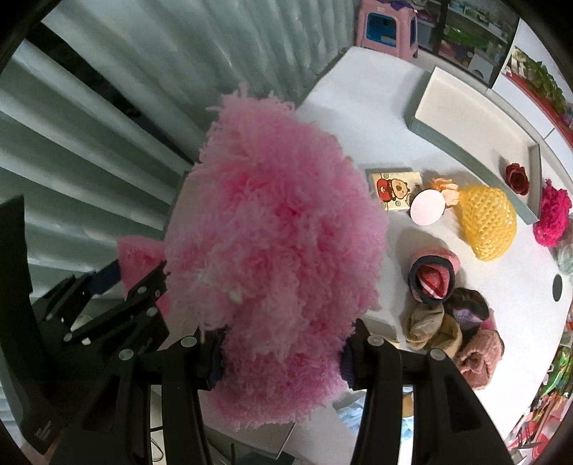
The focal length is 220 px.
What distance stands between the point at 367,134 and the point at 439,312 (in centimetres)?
27.0

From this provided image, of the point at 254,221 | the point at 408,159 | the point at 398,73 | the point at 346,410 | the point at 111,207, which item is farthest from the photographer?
the point at 111,207

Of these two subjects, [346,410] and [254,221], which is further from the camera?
[346,410]

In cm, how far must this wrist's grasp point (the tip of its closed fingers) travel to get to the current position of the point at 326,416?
24.1

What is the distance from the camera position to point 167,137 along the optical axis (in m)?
0.598

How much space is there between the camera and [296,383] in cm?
7.1

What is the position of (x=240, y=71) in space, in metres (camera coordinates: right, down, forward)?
(-0.141, -0.611, 0.589)

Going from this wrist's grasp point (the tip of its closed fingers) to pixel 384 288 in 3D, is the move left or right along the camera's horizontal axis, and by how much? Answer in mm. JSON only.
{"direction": "right", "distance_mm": 130}

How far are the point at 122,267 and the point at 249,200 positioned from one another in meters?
0.156

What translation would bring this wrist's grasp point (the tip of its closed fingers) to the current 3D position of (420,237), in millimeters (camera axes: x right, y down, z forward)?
(185, -46, 123)

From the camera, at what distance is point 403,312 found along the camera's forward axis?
0.794 feet

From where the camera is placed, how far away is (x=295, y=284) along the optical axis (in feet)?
0.231

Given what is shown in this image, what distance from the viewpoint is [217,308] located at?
0.073 meters

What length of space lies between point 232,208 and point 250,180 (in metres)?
0.012

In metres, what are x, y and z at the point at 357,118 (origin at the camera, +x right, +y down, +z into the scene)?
(0.125, -0.207, 0.302)

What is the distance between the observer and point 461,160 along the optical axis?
24.1 centimetres

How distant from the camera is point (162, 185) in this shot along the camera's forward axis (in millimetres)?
657

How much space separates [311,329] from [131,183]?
696 millimetres

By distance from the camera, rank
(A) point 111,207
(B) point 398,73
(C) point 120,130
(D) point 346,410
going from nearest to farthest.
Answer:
(D) point 346,410, (B) point 398,73, (C) point 120,130, (A) point 111,207

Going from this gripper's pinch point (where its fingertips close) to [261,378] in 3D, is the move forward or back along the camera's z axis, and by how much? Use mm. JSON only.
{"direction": "back", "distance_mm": 59}

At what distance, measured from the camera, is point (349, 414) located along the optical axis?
223mm

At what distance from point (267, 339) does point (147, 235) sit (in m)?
0.842

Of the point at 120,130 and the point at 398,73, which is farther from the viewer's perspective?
the point at 120,130

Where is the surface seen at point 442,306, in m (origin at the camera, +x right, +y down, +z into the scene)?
(0.179, 0.068, 0.190)

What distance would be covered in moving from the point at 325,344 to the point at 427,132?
1.129 ft

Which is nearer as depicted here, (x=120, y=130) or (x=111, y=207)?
(x=120, y=130)

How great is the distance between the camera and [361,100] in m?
0.306
